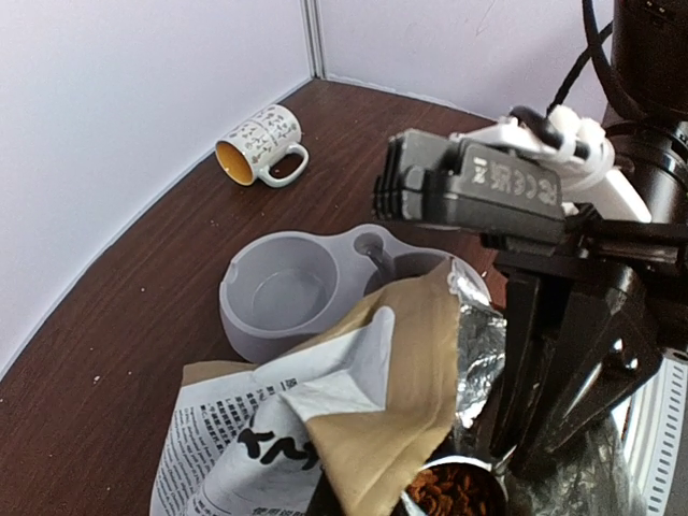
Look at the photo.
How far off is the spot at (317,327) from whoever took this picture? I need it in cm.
That's 34.0 cm.
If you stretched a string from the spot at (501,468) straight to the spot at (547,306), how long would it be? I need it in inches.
About 2.7 in.
